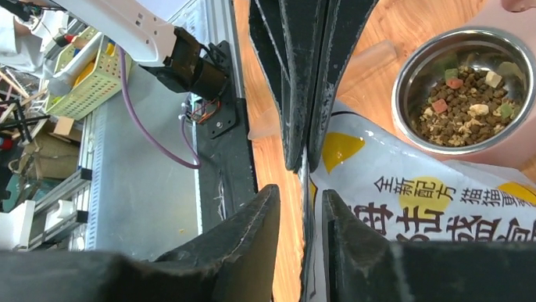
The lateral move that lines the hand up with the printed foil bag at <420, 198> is 61 millimetres to the right.
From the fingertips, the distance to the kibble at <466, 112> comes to 254 millimetres.
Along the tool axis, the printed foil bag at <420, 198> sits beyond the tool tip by 11 millimetres.
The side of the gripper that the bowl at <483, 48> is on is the right.
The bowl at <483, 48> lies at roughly 341 millimetres from the camera.
